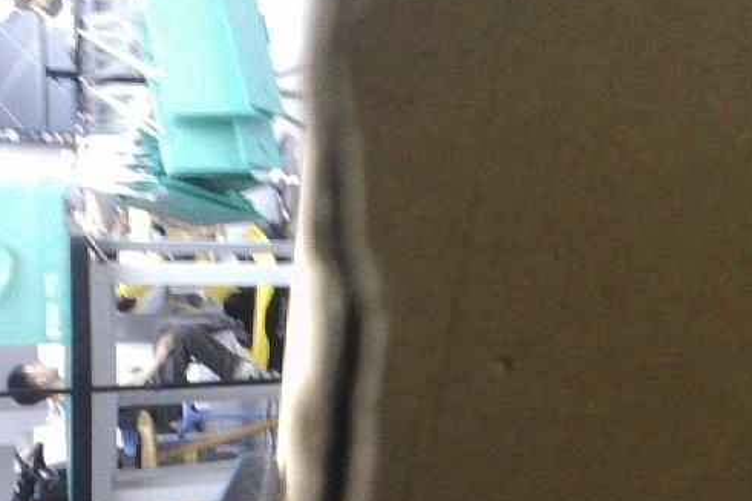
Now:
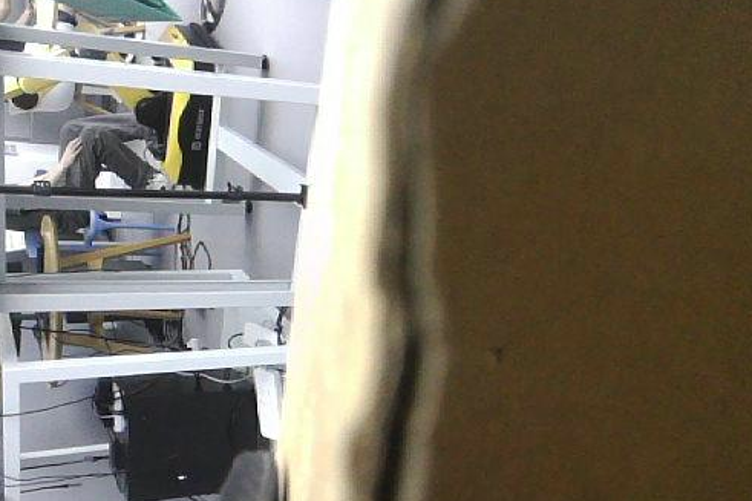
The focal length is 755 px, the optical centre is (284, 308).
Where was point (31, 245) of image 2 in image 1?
[129, 442]
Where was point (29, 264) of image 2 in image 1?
[128, 461]
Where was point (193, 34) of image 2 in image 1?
[272, 232]
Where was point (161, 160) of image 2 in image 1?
[249, 349]
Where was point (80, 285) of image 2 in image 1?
[180, 478]
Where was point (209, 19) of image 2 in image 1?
[285, 218]
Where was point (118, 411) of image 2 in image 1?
out of view
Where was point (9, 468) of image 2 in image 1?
out of view
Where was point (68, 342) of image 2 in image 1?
out of view
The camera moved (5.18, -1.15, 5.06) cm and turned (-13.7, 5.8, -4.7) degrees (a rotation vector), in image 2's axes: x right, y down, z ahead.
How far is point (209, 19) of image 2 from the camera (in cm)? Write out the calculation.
Same point in image 1: (285, 218)
Lens distortion: small
Corrected for the turn = (285, 218) rotated by (13.7, -5.8, 4.7) degrees = (221, 22)
Parallax in x = 221 - 209 = 12 px
Pixels from centre = 221 - 284 = -63 px
Depth = (focal length * move right - pixels from centre * move ahead) / parallax = (755 * 5.18 - (-63) * 5.06) / 12 = (3910.9 - (-318.78)) / 12 = 4229.68 / 12 = 352.5 cm
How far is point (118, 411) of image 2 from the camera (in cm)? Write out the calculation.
Same point in image 1: out of view, so can't triangulate
Depth by eye: about 236.9 cm
